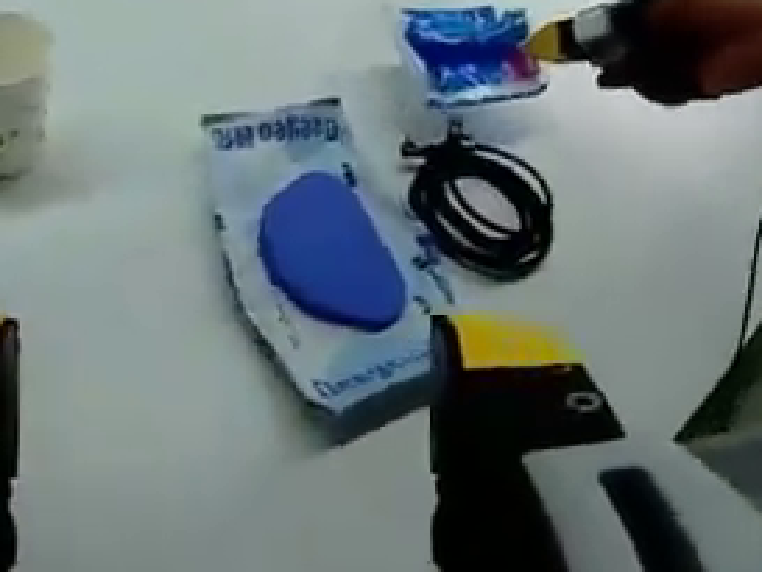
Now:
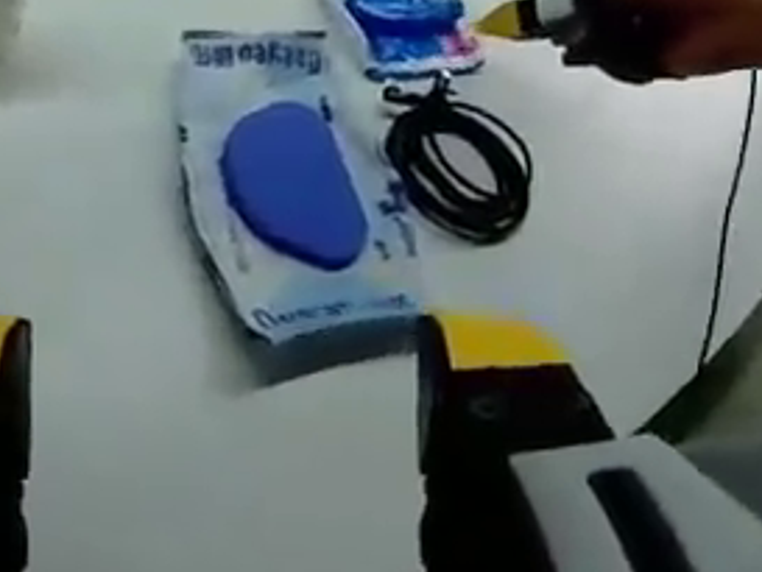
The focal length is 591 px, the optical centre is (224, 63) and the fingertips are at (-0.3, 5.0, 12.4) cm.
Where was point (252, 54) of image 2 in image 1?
[272, 131]
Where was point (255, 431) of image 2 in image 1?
[310, 493]
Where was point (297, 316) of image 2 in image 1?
[353, 382]
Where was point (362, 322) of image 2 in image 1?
[412, 378]
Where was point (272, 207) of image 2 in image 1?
[314, 280]
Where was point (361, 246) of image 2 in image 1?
[402, 304]
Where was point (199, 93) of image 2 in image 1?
[227, 177]
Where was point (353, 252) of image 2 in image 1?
[395, 311]
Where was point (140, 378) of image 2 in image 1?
[200, 453]
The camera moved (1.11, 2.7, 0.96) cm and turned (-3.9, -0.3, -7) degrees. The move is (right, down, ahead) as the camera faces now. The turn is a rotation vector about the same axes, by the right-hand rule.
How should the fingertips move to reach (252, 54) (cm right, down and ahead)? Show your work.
Same point in image 1: (272, 131)
Lens distortion: small
Without the rotation = (272, 131) rotated by (3.9, 0.3, 7) degrees = (269, 96)
Parallax in y = 96 - 54 = 42 px
Pixels from centre = 96 - 63 = 33 px
Depth = (focal length * move down - pixels from centre * move ahead) / parallax = (591 * 2.7 - 33 * 0.96) / 42 = (1595.7 - 31.68) / 42 = 1564.02 / 42 = 37.2 cm
Right of the camera = (x - centre x) * depth / focal length = (252 - 224) * 37.2 / 591 = 1.8 cm
Down from the camera = (y - centre y) * depth / focal length = (54 - 63) * 37.2 / 591 = -0.6 cm
From the fingertips = (right, down, depth) - fingertips = (1.8, -0.6, 37.2) - (-0.3, 5.0, 12.4) = (2.1, -5.6, 24.8) cm
Is that point where the fingertips would close? no
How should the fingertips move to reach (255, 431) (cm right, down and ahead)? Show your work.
Same point in image 1: (310, 493)
Lens distortion: too large to triangulate
Depth by eye: about 21.8 cm
Right of the camera: about 1.3 cm
Down from the camera: about 15.8 cm
From the fingertips = (right, down, depth) - fingertips = (1.3, 15.8, 21.8) - (-0.3, 5.0, 12.4) = (1.6, 10.8, 9.4) cm
Is that point where the fingertips would close? no
